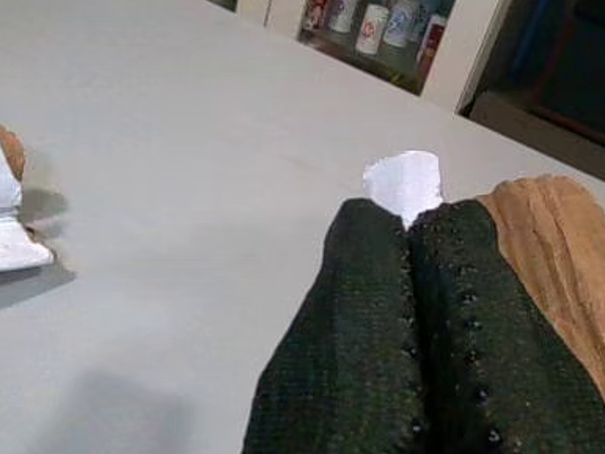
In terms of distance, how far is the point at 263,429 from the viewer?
2.46 inches

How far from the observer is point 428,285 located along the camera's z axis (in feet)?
0.25

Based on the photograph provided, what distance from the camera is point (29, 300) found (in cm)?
26.3

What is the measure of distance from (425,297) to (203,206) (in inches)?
10.92

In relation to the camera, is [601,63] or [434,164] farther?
[601,63]

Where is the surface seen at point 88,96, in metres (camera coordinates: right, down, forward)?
(-0.137, -0.084, 0.417)

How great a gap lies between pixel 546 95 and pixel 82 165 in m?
0.76

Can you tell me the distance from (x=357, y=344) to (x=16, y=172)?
273 millimetres

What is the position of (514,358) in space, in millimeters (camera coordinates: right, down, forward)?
(21, 13, 62)

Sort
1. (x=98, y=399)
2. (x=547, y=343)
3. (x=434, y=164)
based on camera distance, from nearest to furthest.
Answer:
(x=547, y=343) < (x=434, y=164) < (x=98, y=399)

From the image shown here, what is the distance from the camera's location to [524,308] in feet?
0.23

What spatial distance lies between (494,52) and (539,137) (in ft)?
0.54

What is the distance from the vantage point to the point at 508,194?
0.15m

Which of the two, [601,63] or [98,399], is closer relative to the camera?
[98,399]

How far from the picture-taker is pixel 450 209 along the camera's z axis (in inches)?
3.73

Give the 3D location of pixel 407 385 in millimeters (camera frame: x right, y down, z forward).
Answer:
(10, 15, 62)

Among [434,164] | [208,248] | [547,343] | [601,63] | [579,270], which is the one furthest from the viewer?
[601,63]

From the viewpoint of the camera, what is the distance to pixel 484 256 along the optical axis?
78 mm

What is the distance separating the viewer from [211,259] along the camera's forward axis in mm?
309

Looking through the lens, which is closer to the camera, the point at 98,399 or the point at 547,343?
the point at 547,343

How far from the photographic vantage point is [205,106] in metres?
0.44

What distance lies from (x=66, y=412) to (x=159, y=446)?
0.03 metres

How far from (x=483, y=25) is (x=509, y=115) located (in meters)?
0.14
